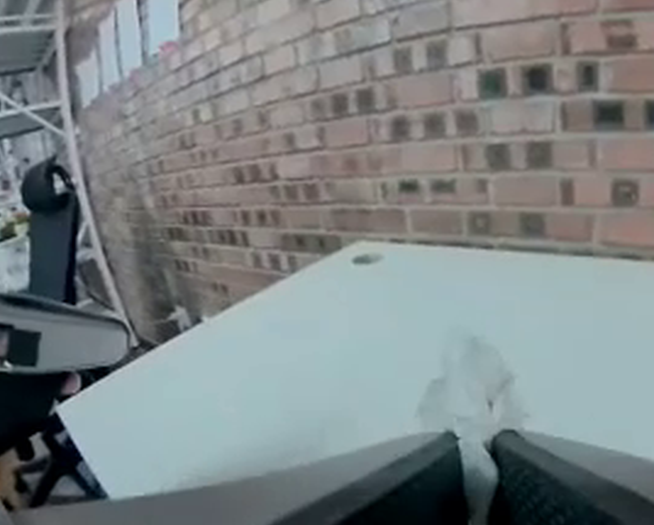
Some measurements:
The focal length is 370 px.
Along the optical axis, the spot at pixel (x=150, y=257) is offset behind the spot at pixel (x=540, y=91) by 1272mm.
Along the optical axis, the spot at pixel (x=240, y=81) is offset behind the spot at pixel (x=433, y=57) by 364mm.
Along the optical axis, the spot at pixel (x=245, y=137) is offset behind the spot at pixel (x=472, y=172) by 395mm.
